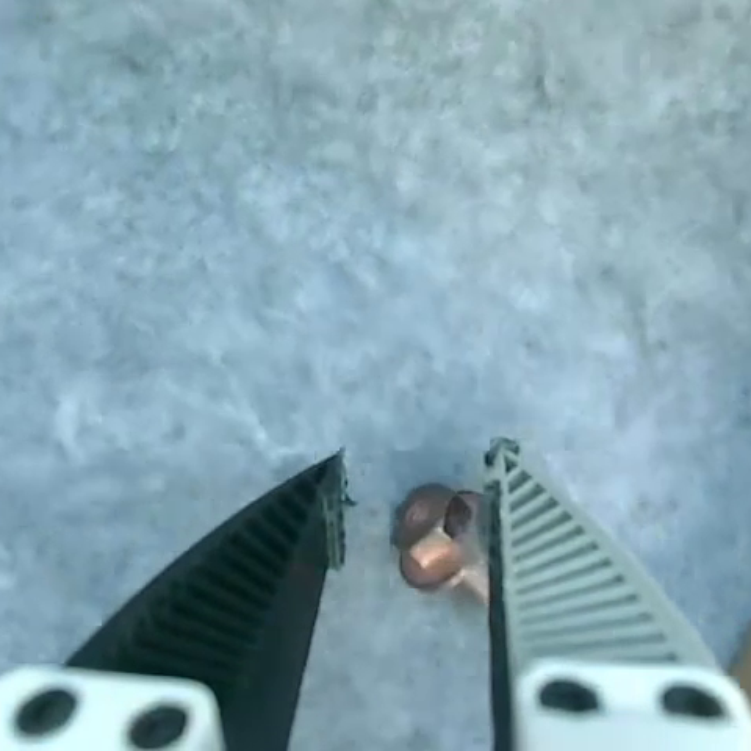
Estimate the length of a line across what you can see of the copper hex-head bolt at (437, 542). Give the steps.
True size: about 1.9 cm
Edges: (431, 483), (443, 588)
Apparent size = sqrt((443 - 431)^2 + (588 - 483)^2) = 106 px
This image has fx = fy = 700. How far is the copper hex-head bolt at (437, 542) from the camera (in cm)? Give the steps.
Distance = focal length * true size / apparent size = 700 * 1.9 / 106 = 12.5 cm
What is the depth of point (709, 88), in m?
0.118
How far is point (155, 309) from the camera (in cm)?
12.0
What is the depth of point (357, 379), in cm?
12.6
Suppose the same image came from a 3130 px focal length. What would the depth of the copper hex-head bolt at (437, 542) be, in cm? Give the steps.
Distance = focal length * true size / apparent size = 3130 * 1.9 / 106 = 56.1 cm
